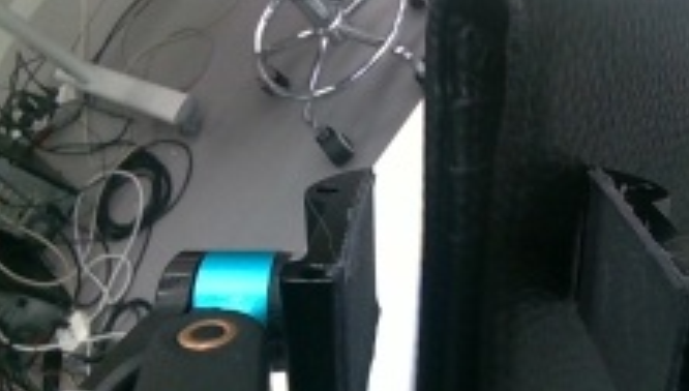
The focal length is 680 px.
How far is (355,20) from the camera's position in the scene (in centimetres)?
134.4

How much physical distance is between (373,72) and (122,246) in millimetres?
653

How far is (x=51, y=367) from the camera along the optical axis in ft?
4.759

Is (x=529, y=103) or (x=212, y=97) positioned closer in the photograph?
(x=529, y=103)

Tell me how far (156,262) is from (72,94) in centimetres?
62.3

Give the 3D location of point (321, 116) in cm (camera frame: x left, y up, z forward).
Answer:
(4.1, 15.4, 133.9)

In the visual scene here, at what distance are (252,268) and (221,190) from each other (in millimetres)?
1337

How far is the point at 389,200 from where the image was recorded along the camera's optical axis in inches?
14.86

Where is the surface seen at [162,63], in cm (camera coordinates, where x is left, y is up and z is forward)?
(43.0, 31.6, 169.3)

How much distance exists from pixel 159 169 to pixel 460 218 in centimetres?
149.3

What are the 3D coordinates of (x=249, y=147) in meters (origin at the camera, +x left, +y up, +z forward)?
(0.189, 0.097, 1.418)

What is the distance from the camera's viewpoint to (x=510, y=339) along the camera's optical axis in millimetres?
94

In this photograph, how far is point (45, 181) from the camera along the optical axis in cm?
162.0

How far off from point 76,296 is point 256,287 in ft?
5.023

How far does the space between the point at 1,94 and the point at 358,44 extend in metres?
1.145

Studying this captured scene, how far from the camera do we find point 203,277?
87 mm

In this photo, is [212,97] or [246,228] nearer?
[246,228]

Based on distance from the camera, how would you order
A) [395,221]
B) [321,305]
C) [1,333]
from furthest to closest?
1. [1,333]
2. [395,221]
3. [321,305]

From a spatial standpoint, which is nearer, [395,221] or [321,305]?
[321,305]

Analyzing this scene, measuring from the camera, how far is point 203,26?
1675 mm

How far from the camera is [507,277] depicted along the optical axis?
9.3 cm

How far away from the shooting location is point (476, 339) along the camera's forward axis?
0.309ft

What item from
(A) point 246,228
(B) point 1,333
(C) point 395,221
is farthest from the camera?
(B) point 1,333
